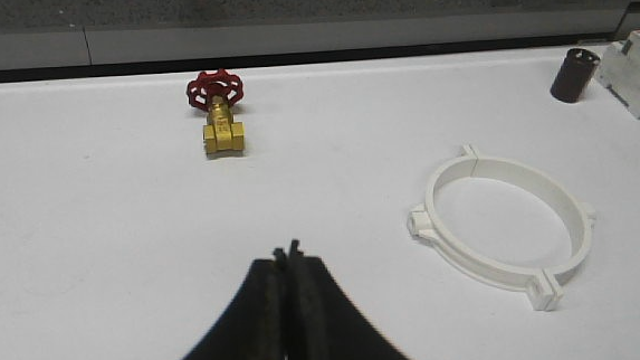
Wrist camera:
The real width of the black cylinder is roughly 2.9 cm.
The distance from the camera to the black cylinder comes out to 52.6 cm.
